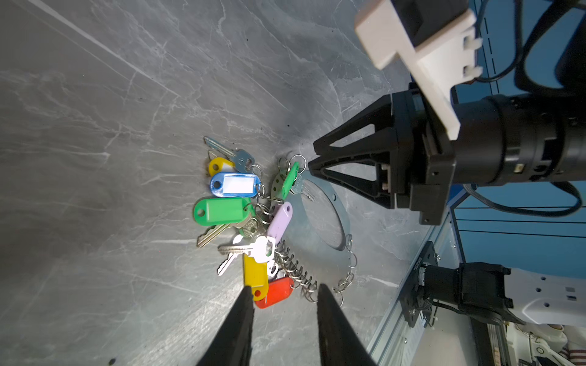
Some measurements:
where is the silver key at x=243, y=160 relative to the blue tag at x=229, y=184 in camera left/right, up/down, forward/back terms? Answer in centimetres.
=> Right 0.8 cm, up 2.2 cm and forward 2.3 cm
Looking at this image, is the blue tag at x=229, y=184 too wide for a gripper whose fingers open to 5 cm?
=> No
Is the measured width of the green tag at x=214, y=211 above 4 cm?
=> No
